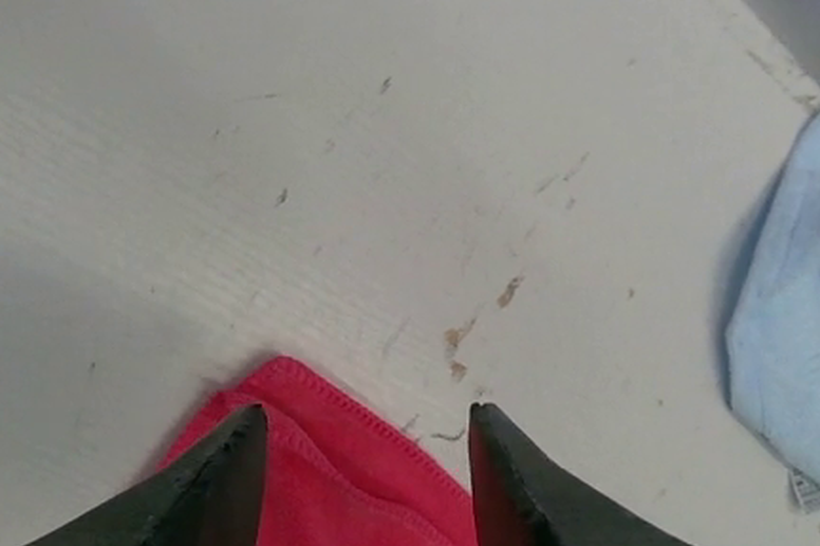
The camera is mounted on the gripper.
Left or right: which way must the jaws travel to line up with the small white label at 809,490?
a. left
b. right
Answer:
b
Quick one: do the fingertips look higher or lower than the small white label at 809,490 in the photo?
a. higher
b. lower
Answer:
a
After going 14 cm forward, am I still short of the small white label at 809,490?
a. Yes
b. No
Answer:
b
